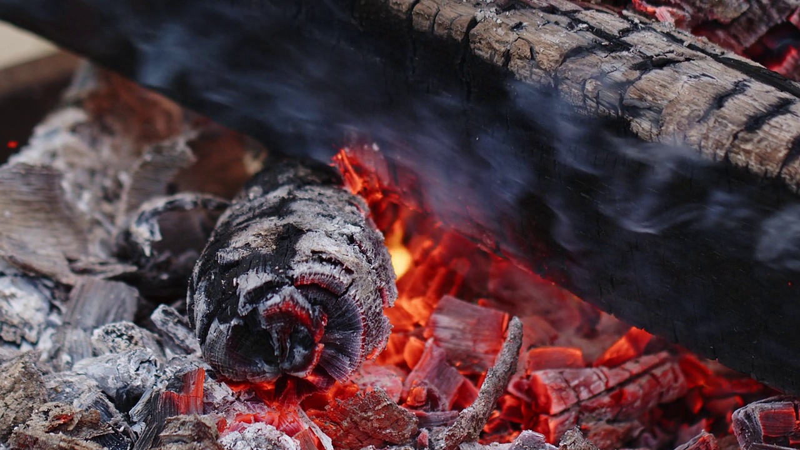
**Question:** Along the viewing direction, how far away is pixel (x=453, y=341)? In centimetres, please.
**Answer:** 42cm

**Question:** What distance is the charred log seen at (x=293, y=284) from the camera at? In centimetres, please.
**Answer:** 34cm

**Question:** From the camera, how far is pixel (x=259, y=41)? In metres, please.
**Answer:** 0.44m

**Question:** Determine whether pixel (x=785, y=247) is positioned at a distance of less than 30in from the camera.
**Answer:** Yes

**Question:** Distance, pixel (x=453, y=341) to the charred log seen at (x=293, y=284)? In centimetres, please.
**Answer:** 11cm

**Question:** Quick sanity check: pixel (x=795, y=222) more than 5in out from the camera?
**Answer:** Yes

